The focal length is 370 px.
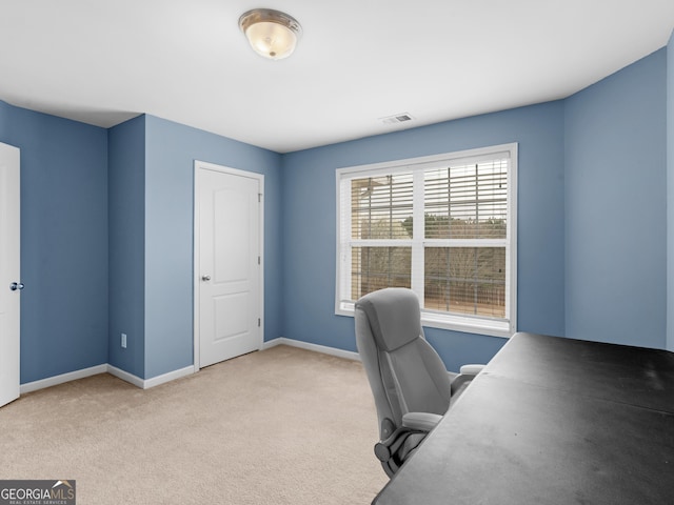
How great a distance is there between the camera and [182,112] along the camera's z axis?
3.38 m

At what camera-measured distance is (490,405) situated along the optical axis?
3.84 feet

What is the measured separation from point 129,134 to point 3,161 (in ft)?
3.30

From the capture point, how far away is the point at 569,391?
1283 millimetres

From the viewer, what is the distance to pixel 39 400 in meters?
3.13

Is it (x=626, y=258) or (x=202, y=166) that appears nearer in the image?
(x=626, y=258)

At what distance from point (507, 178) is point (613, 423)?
2.73 metres

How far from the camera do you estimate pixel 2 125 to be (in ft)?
10.2

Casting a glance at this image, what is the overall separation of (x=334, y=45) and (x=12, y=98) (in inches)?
108

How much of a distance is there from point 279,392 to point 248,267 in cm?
165

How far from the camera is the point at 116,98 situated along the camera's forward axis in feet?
10.0

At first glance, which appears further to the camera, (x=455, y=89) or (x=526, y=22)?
(x=455, y=89)

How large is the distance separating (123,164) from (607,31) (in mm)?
3970

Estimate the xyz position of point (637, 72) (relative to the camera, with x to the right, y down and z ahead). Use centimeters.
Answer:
(197, -119, 244)

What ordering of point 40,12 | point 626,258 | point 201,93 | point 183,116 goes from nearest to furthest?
point 40,12, point 626,258, point 201,93, point 183,116

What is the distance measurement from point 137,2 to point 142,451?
257cm

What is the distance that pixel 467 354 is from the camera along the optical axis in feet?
11.6

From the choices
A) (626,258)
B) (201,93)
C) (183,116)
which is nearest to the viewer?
(626,258)

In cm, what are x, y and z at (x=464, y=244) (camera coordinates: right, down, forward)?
(124, -8, 360)

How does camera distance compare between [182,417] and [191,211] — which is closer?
[182,417]

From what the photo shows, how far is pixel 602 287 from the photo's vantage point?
2666mm

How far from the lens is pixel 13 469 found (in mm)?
2135

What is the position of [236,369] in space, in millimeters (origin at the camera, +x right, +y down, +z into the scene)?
(-1061, 1239, 3920)
